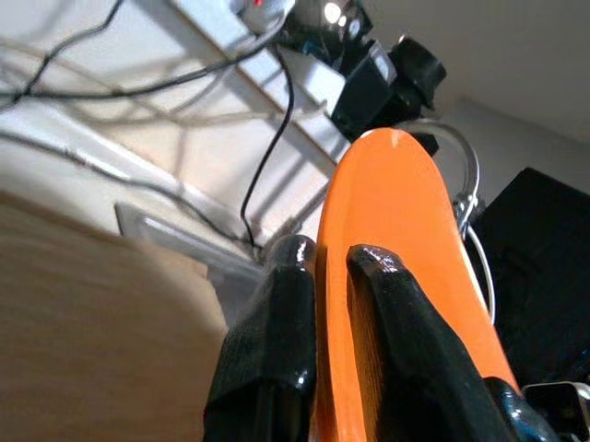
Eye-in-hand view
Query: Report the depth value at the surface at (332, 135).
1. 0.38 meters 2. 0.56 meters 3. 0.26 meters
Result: 2.
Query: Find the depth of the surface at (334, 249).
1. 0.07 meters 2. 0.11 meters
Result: 2.
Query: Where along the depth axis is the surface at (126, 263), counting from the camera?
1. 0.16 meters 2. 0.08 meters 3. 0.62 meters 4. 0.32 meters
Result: 4.
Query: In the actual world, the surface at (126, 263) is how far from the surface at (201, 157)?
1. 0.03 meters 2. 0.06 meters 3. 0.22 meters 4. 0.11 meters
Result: 3.
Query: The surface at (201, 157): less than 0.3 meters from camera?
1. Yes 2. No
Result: 2.
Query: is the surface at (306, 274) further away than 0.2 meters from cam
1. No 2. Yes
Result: 1.
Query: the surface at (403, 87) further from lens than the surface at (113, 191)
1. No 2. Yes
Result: 2.
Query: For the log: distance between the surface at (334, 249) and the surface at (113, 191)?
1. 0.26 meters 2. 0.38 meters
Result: 2.
